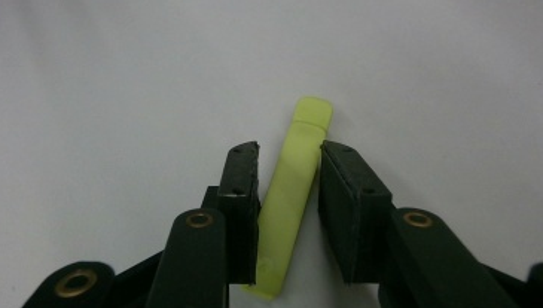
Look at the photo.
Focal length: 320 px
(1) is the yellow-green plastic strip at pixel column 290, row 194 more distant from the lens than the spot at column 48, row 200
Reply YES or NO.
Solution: NO
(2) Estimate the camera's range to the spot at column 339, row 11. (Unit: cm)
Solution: 14.2
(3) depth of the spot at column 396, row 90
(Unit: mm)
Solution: 123
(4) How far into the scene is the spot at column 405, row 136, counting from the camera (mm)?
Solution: 115
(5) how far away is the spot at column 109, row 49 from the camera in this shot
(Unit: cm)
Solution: 14.3
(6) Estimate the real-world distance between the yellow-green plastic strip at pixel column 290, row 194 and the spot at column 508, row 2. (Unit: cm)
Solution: 13.1
